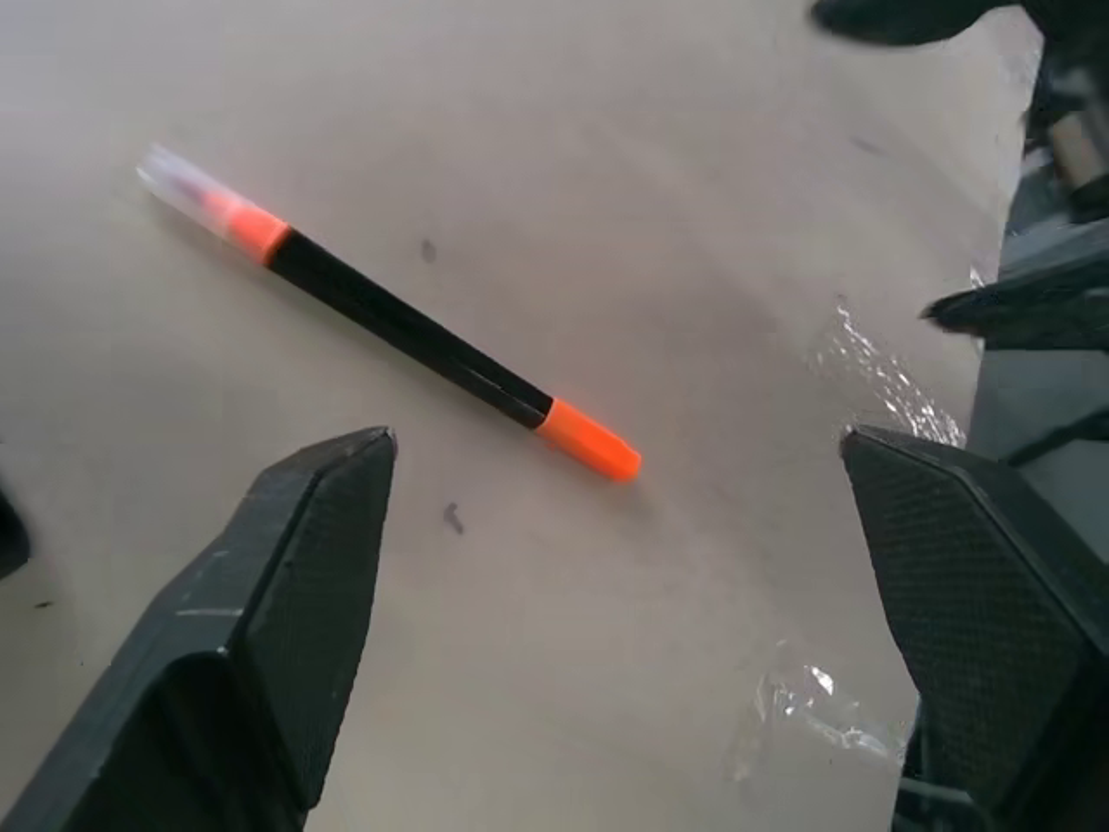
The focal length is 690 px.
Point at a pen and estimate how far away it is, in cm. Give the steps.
Pixel: (392, 318)
Edges: (144, 161), (636, 476)
Span in the image = √((636 − 144)² + (476 − 161)²) = 584 px
True span ≈ 14.0 cm
Distance from the camera = focal length × true span / span in the image = 690 × 14.0 / 584 = 16.5 cm
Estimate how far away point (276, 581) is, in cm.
6.2
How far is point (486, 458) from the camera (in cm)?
16.9
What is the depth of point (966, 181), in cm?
35.5
